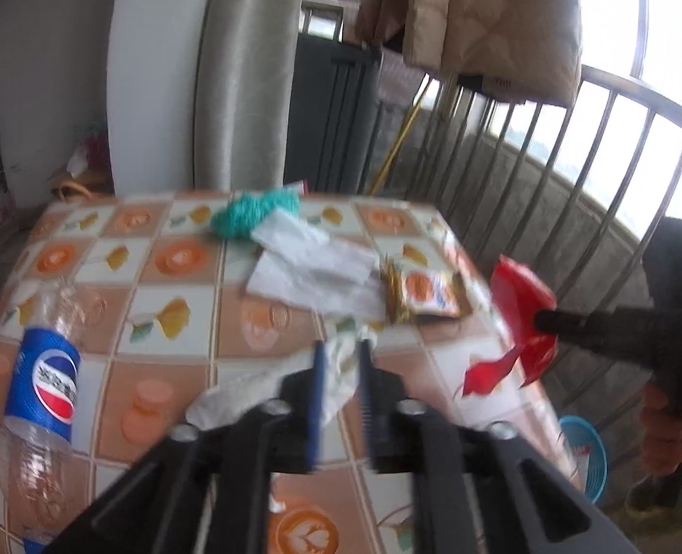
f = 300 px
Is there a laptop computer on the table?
No, there is no laptop computer on the table.
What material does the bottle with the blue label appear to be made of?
The bottle appears to be made of clear plastic.
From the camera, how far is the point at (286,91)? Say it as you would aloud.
six hundred eighty-eight millimetres
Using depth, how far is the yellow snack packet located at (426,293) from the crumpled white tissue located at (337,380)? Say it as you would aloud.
one hundred forty-six millimetres
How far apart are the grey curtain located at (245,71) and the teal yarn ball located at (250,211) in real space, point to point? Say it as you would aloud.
five hundred sixty-eight millimetres
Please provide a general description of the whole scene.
A table with a checked, patterned covering holds a bottle with a blue label, white tissues, a teal bundle and a gold packet, while a red wrapper is held by a dark gripper on the right. Black gripper parts extend into the foreground. Behind the table are a curtain, a metal railing beside bright windows, and a beige garment hanging above.
